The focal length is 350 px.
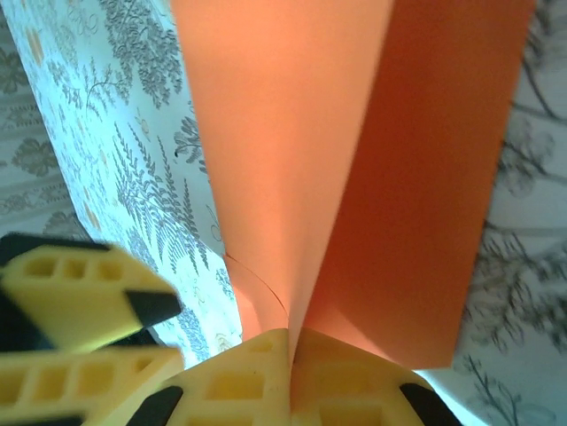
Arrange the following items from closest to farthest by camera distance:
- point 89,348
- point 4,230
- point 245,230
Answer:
point 245,230 < point 89,348 < point 4,230

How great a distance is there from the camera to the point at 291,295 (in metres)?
0.118

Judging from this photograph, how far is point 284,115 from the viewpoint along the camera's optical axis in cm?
9.4

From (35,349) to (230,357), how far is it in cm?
12.0

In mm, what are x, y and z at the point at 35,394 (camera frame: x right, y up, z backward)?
(-73, -53, -100)

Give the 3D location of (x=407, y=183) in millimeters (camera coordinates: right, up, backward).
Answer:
(24, 6, -69)

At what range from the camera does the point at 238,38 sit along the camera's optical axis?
9.7 cm

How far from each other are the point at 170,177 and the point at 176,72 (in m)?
0.060

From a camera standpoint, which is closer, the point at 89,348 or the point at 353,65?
the point at 353,65

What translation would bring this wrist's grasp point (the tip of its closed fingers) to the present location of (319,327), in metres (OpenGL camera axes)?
(0.009, 0.001, -0.012)

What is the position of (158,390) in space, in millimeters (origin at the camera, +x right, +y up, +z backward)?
(-23, -32, -61)

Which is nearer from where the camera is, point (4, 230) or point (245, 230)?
point (245, 230)

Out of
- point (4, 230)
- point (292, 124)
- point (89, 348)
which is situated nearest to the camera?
point (292, 124)

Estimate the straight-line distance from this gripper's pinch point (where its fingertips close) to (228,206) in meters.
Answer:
0.061

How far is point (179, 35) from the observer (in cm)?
12.1

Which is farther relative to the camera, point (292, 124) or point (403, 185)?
point (292, 124)

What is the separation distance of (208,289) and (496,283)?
0.155 metres

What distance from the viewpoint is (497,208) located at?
0.060m

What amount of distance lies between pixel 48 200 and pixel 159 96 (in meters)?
0.616

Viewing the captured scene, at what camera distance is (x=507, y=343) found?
0.067m

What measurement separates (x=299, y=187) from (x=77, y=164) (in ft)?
1.291

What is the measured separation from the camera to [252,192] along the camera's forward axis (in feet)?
0.388

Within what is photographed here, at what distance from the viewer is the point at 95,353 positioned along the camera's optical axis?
113mm

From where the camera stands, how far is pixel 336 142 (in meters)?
0.081

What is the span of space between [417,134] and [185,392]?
0.206 ft

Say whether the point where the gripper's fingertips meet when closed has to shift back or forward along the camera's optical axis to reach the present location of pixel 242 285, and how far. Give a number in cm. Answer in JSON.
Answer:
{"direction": "forward", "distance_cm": 5.7}

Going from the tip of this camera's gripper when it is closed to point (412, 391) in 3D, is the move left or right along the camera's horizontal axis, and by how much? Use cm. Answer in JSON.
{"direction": "right", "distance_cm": 2.1}
